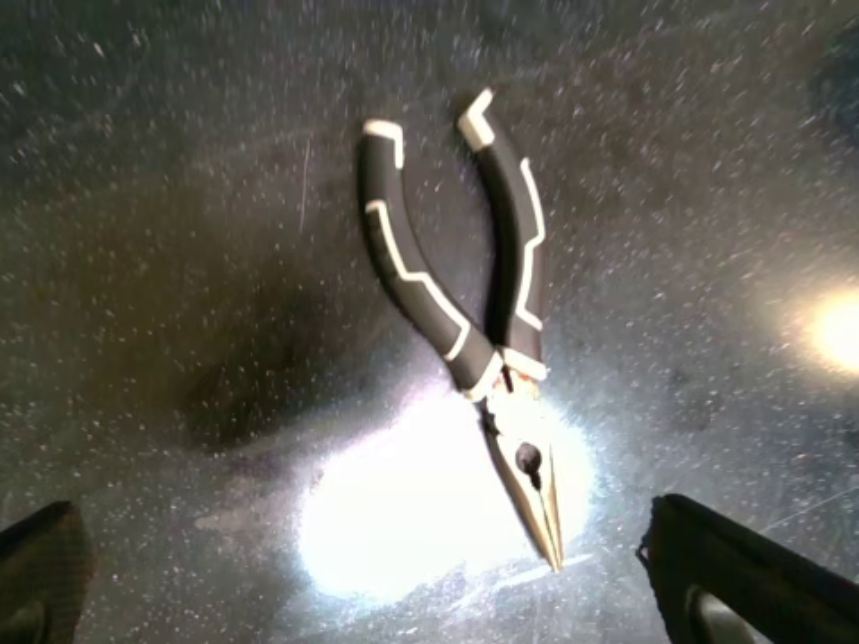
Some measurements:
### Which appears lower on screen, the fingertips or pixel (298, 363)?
the fingertips

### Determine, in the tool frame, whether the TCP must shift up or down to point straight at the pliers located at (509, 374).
down

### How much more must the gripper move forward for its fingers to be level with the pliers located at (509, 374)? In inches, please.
3.9 inches

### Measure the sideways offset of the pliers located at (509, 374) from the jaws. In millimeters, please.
45 millimeters to the right

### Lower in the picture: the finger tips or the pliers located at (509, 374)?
the finger tips

